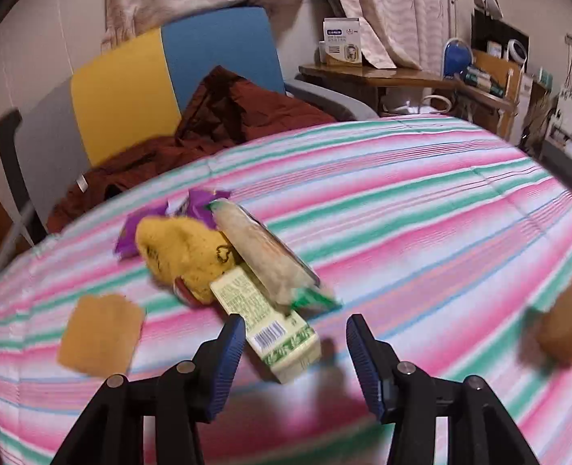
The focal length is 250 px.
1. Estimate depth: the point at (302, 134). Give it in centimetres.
36.6 centimeters
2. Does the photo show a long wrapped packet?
yes
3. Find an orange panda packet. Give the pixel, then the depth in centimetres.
I can't find the orange panda packet in this picture.
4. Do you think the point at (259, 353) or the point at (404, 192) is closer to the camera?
the point at (259, 353)
